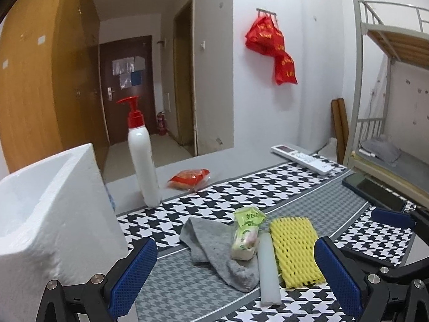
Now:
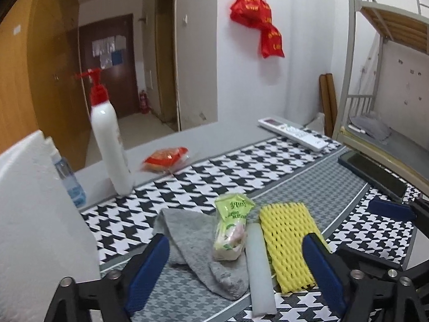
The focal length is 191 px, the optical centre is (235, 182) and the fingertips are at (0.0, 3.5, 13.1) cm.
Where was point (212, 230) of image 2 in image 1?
[231, 236]
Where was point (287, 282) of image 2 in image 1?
[291, 279]
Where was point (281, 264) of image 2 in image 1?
[286, 264]
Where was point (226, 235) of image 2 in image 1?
[242, 238]
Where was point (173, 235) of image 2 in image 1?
[199, 238]
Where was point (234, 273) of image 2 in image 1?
[247, 269]
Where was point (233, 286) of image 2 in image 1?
[246, 279]
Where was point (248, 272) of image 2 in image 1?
[258, 270]
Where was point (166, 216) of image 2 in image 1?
[193, 223]
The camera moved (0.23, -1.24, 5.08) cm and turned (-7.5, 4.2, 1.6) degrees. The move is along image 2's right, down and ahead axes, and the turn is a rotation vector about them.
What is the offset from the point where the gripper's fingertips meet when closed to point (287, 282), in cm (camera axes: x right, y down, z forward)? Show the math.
In image 1: (291, 279)
Lens distortion: noticeable, but triangulation still works here
With the camera's turn undone = (291, 279) rotated by (7.5, -4.2, -1.6) degrees = (276, 247)
Parallax in y = 247 - 282 = -35 px
Pixels from centre = 247 - 182 = 65 px
Depth = (focal length · move down - pixels from centre · move ahead) / parallax = (191 · (-1.24) - 65 · 5.08) / (-35) = (-236.84 - 330.2) / (-35) = -567.04 / (-35) = 16.2 cm
Right of the camera ≈ 5.1 cm
Down from the camera ≈ 9.8 cm
From the fingertips = (right, down, depth) - fingertips = (5.1, 9.8, 16.2) - (0.0, 3.5, 13.1) = (5.1, 6.3, 3.1) cm
If I closed now, would that point be between the fingertips? no
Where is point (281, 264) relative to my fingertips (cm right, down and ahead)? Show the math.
In image 1: (286, 264)
Lens distortion: noticeable, but triangulation still works here
With the camera's turn undone = (286, 264) rotated by (7.5, -4.2, -1.6) degrees = (271, 234)
Parallax in y = 234 - 264 = -30 px
Pixels from centre = 234 - 182 = 52 px
Depth = (focal length · move down - pixels from centre · move ahead) / parallax = (191 · (-1.24) - 52 · 5.08) / (-30) = (-236.84 - 264.16) / (-30) = -501 / (-30) = 16.7 cm
Right of the camera ≈ 4.5 cm
Down from the camera ≈ 7.8 cm
From the fingertips = (right, down, depth) - fingertips = (4.5, 7.8, 16.7) - (0.0, 3.5, 13.1) = (4.5, 4.3, 3.6) cm
If I closed now, would that point be between the fingertips? no
